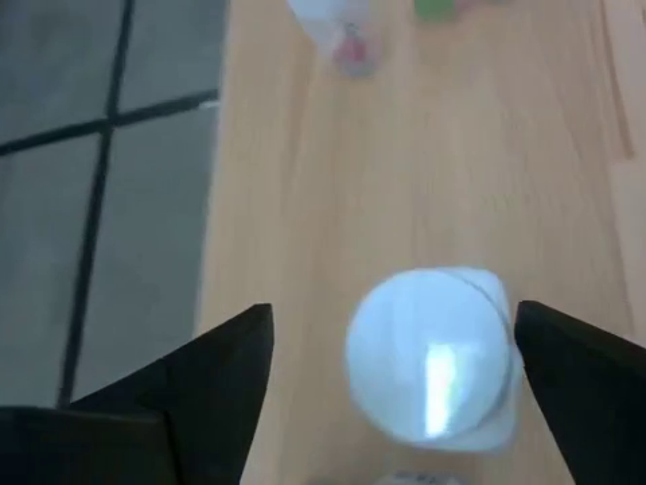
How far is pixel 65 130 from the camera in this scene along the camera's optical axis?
1.836 m

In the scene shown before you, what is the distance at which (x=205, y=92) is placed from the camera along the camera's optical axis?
154.5 cm

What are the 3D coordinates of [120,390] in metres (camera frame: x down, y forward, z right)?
(0.022, 0.066, -0.030)

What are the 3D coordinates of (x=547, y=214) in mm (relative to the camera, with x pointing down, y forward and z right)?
(-21, 321, 171)

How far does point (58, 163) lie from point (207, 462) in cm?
203.4

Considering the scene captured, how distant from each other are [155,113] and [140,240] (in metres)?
0.485

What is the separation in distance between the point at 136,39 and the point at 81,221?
0.770 metres

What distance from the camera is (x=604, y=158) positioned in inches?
12.38

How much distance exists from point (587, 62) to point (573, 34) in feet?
0.103

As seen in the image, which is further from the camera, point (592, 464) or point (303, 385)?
point (303, 385)

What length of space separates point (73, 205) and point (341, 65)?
1.718m

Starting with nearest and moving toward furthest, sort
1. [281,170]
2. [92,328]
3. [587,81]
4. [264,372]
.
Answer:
[264,372] < [281,170] < [587,81] < [92,328]

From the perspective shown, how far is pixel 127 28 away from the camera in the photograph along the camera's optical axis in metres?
1.859

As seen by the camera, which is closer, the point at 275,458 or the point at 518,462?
the point at 518,462

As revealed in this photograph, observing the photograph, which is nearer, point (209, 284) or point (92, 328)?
point (209, 284)

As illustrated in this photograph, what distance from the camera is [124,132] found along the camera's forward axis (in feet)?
5.505

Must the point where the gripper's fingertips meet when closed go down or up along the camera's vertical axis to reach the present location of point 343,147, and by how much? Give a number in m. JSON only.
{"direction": "up", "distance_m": 0.071}

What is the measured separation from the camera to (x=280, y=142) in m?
0.255

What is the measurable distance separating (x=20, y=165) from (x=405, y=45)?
6.973 ft

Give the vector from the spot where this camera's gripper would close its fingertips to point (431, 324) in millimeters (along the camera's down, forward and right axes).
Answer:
(-1, -9, 7)

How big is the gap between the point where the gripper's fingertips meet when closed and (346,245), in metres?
0.112

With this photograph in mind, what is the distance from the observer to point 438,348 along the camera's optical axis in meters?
0.098

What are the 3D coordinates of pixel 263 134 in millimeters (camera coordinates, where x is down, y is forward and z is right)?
(-64, 262, -35)

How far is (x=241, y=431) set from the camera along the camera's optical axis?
3.35 inches

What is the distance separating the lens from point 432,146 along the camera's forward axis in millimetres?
239

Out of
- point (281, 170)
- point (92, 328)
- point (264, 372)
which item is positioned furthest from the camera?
point (92, 328)

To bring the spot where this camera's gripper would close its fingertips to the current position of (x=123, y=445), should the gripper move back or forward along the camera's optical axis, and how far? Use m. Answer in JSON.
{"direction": "back", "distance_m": 0.058}
